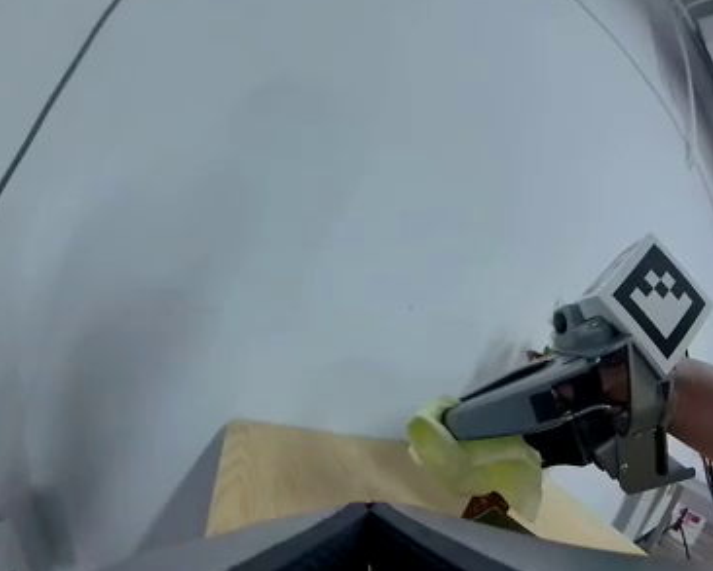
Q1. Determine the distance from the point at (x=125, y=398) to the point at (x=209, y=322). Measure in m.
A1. About 0.173 m.

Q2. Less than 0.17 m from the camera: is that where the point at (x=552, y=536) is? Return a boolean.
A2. False

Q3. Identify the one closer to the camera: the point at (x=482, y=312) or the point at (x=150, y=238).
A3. The point at (x=150, y=238).

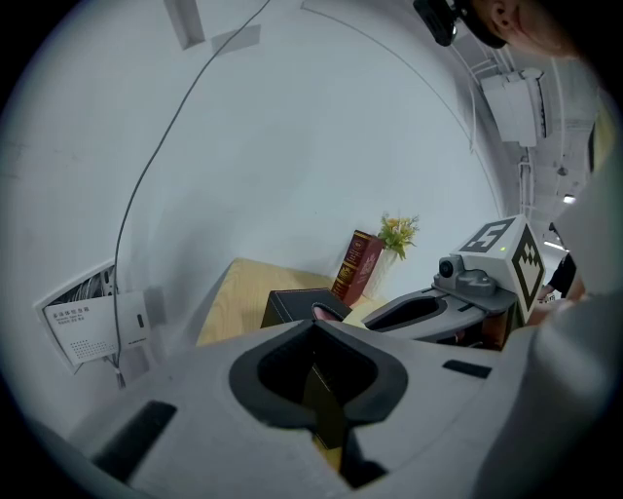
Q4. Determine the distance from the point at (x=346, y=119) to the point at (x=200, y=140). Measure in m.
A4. About 0.535 m.

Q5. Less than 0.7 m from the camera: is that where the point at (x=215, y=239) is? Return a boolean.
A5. True

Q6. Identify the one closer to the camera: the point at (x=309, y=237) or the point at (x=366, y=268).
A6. The point at (x=366, y=268).

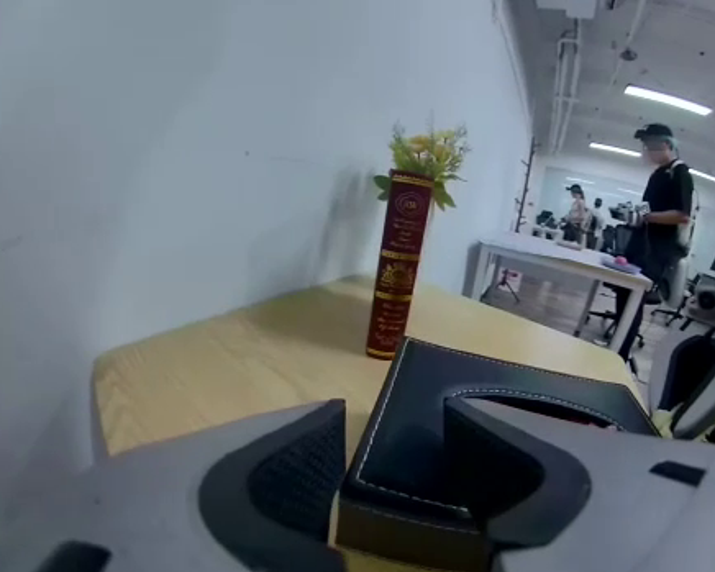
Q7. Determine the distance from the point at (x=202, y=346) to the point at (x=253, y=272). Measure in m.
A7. About 0.139 m.

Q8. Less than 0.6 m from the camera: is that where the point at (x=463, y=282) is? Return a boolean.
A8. False

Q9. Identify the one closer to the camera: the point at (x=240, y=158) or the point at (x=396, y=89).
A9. The point at (x=240, y=158).

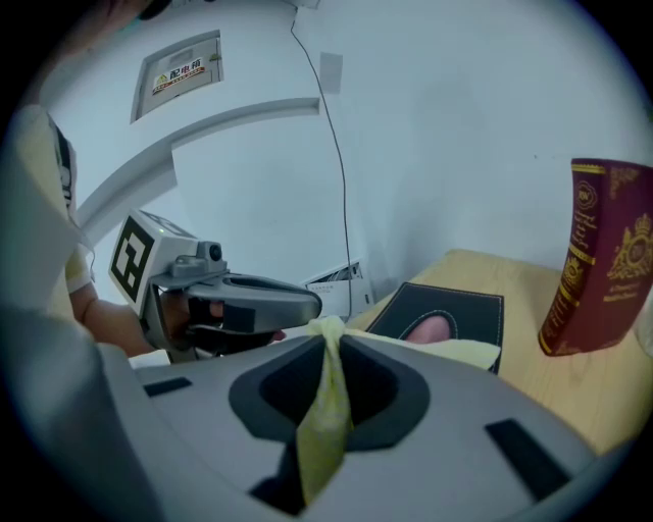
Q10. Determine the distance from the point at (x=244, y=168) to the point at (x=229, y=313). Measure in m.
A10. About 0.636 m.

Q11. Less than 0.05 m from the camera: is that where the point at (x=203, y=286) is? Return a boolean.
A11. False

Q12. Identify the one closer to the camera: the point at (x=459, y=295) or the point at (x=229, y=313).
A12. The point at (x=229, y=313).

